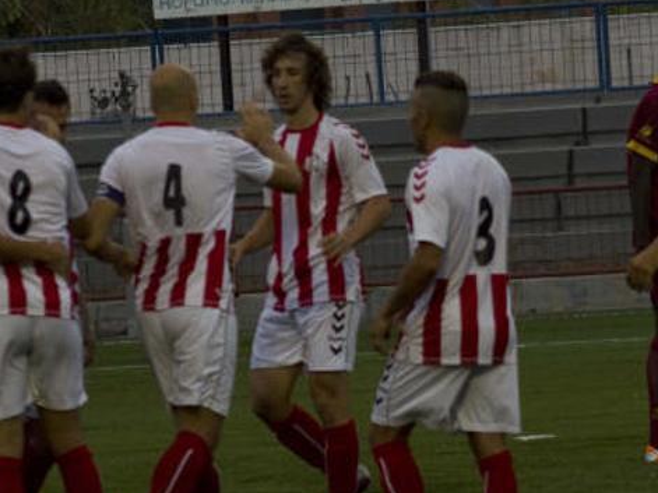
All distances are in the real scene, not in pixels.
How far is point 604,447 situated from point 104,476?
9.26 ft

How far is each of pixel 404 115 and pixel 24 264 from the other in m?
40.6

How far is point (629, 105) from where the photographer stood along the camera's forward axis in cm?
5733

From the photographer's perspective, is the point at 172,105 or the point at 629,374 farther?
the point at 629,374

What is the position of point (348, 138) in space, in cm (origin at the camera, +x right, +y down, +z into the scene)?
(8, -47, 2113)

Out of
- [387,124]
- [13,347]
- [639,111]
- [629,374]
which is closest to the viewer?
[13,347]

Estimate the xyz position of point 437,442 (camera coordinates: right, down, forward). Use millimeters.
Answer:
(639, 1146, 28600)

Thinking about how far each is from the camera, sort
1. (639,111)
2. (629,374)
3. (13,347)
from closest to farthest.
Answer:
(13,347) < (639,111) < (629,374)

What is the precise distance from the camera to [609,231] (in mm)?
48955

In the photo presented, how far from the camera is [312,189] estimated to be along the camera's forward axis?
21221 millimetres

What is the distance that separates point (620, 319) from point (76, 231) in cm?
2897

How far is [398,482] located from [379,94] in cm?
4078

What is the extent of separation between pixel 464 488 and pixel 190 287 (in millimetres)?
5536

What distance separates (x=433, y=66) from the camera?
194 ft

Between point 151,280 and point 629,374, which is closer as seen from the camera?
point 151,280

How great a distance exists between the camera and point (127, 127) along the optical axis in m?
57.4

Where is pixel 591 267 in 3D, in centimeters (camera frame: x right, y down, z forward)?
(266, 21, 4939)

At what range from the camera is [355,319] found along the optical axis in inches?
841

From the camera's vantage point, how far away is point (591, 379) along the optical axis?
3586cm

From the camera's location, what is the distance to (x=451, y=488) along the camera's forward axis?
957 inches

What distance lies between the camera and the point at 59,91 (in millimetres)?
20574

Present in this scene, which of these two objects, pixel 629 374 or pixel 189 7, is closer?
pixel 629 374

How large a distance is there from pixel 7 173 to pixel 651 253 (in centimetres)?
234
